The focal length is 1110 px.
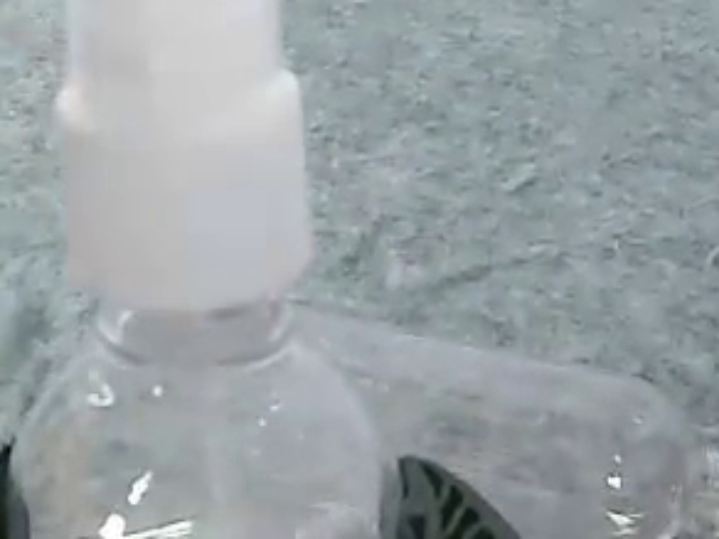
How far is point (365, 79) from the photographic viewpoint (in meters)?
0.346

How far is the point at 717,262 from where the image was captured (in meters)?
0.302

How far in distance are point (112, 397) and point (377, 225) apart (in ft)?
0.627

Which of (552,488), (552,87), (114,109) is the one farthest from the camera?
(552,87)

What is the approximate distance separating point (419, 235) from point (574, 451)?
75 mm

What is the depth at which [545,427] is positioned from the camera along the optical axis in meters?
0.267

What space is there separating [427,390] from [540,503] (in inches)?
1.51

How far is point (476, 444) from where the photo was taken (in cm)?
26.4

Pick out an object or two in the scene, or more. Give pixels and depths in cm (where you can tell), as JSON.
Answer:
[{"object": "clear bottle", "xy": [185, 441]}, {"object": "uncapped bottle", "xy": [525, 446], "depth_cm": 26.4}]

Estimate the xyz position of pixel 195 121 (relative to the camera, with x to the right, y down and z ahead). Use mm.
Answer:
(-16, -14, 105)

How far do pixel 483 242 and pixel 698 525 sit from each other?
3.60 inches

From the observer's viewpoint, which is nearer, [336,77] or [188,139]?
[188,139]

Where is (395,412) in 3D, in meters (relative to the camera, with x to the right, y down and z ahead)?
(0.009, 0.035, 0.270)

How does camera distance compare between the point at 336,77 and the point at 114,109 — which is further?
the point at 336,77

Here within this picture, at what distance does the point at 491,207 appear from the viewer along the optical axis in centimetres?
31.3

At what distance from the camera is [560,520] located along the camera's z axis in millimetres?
253

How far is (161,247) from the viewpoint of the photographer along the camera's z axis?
0.110m

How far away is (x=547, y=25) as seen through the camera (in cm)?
36.3
